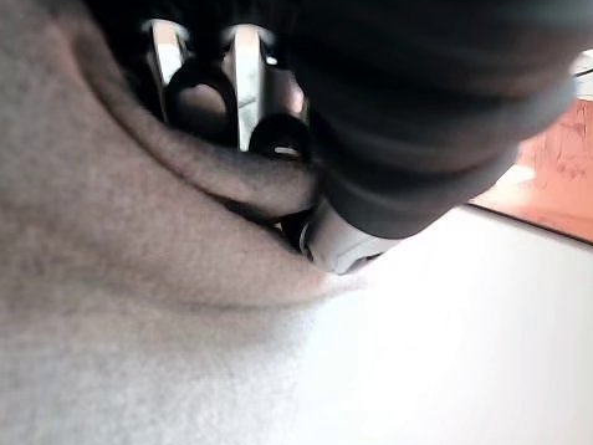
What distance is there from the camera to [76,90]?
7.6 centimetres

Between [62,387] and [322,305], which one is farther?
[322,305]

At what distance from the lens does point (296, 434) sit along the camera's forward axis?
0.106 m

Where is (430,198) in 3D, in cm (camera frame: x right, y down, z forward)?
(2.6, -0.5, 7.7)

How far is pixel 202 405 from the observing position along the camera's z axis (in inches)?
3.80

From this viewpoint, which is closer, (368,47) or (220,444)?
(368,47)

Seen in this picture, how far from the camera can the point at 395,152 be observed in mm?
67

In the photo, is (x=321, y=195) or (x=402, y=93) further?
(x=321, y=195)

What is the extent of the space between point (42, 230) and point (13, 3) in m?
0.044

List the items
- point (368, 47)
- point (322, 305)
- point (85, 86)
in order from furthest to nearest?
1. point (322, 305)
2. point (85, 86)
3. point (368, 47)

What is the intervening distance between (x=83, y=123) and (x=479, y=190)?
3.24 inches

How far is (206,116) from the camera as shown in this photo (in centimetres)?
9.8

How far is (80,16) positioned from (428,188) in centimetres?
7.8

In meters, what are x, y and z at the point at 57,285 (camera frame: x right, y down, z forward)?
(-0.054, 0.014, 0.081)

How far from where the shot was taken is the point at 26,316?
8.0 cm

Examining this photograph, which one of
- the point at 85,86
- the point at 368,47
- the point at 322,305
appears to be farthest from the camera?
the point at 322,305

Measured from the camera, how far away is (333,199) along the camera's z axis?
0.273 feet

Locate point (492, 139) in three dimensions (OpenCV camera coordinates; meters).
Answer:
(0.032, -0.014, 0.067)

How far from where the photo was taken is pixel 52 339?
0.084 metres

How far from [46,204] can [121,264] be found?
21 millimetres

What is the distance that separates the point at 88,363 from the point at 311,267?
6.2 centimetres

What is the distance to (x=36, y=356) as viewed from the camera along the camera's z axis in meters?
0.084
